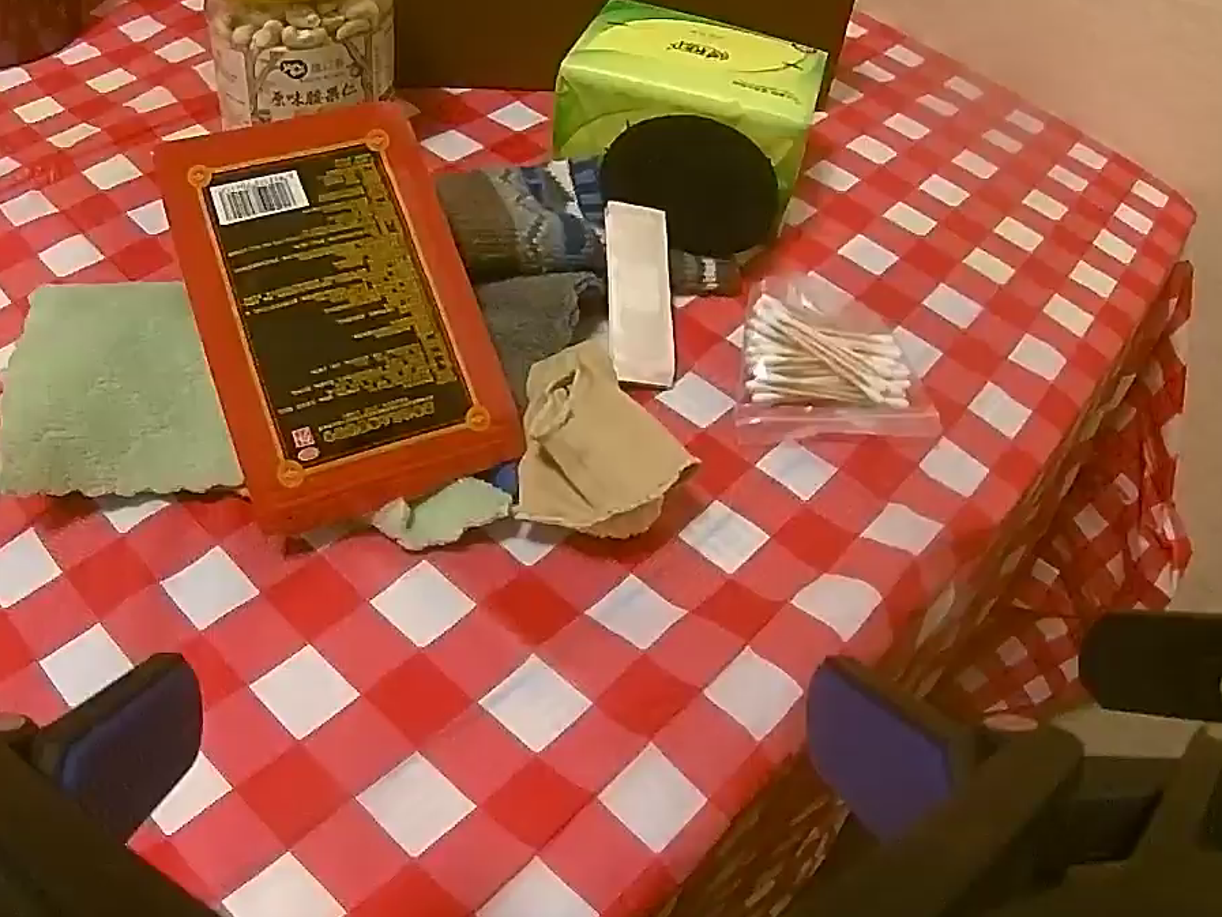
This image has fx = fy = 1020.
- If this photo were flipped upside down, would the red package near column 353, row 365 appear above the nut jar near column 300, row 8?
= yes
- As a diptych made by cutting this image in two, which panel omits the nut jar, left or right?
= right
